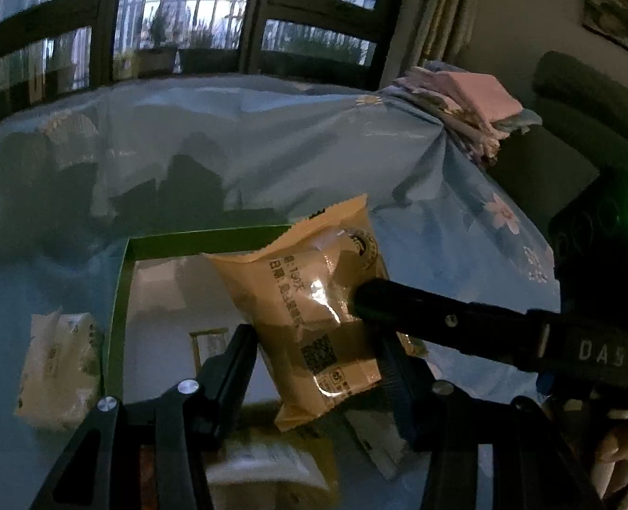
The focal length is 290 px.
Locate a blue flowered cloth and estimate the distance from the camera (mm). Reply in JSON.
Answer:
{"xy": [271, 139], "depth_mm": 458}

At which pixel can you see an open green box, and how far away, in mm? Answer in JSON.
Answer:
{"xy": [118, 309], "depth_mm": 221}

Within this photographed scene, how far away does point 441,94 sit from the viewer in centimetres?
59.6

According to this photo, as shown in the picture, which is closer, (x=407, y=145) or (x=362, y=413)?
(x=362, y=413)

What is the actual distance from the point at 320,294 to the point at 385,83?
1.46 metres

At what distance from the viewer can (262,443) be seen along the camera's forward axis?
174 millimetres

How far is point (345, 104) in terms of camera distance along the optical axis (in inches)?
19.50

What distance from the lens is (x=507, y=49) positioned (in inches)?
29.75

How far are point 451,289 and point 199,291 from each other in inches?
13.66

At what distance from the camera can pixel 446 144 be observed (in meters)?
0.62

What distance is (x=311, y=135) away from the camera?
1.605 feet

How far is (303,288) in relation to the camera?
10.9 centimetres

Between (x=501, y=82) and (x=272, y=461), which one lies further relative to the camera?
(x=501, y=82)

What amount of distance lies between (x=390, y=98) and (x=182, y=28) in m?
0.88

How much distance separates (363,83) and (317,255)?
1474 mm

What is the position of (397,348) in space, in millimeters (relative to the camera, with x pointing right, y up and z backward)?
(30, -33, -97)

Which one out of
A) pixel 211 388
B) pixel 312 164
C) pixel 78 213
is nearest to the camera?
pixel 211 388

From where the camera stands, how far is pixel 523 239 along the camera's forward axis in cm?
51.3

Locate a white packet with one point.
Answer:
(56,364)

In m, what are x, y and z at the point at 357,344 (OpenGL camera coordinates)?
(0.018, -0.036, -0.113)
